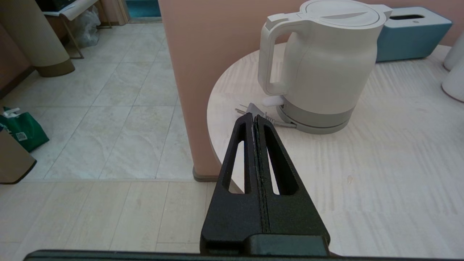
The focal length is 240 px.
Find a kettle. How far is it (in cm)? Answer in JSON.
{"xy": [318, 65], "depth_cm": 34.9}
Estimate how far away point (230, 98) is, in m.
0.501
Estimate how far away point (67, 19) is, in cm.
186.7
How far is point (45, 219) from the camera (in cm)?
113.7
